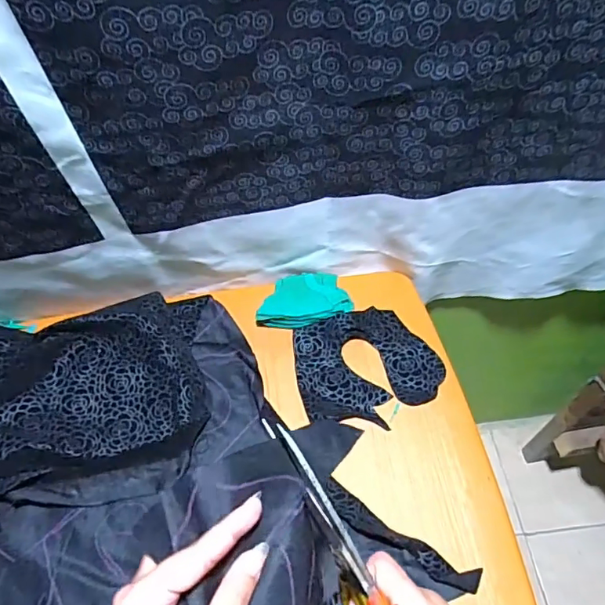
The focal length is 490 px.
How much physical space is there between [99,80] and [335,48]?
0.19 meters

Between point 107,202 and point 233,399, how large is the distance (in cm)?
25.3

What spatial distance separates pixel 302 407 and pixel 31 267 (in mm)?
344

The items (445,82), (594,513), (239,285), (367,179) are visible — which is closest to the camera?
(445,82)

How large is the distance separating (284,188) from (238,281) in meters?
0.18

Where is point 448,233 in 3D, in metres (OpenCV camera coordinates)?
(0.177, -0.083, 0.599)

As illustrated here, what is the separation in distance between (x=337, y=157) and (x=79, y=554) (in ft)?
1.54

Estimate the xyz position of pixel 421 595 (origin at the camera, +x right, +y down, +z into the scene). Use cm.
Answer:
(6.9, 17.1, 28.8)

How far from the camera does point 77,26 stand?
13.62 inches

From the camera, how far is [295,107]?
449mm

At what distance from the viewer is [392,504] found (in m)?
0.51

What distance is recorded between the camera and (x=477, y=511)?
497 mm

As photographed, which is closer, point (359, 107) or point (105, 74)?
point (105, 74)

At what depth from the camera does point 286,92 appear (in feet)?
1.43

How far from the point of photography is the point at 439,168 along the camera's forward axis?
0.51 m

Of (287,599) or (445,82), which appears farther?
(445,82)

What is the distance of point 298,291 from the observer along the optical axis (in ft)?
2.05

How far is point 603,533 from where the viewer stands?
1099mm

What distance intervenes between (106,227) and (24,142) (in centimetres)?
12.5

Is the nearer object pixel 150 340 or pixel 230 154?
pixel 230 154

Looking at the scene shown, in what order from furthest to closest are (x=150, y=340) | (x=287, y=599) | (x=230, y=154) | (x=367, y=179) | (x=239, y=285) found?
(x=239, y=285), (x=150, y=340), (x=367, y=179), (x=230, y=154), (x=287, y=599)

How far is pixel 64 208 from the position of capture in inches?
19.27

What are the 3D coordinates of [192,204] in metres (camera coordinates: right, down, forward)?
(-0.116, -0.102, 0.519)
